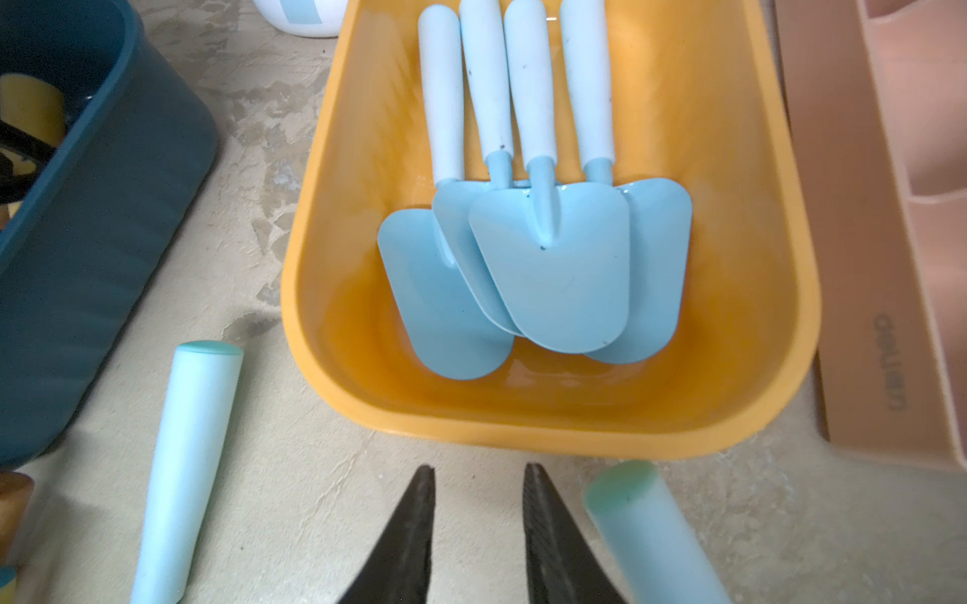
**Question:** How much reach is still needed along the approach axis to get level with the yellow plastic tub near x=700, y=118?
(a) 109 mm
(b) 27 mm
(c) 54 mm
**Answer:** (a) 109 mm

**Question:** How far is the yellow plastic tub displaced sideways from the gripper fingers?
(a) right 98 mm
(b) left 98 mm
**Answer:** (a) right 98 mm

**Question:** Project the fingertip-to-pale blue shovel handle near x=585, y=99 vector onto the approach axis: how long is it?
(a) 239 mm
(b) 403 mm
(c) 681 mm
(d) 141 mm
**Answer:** (d) 141 mm

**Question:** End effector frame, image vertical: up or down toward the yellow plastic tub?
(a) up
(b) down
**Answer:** (a) up

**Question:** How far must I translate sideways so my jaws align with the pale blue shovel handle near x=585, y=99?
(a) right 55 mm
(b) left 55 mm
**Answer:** (a) right 55 mm

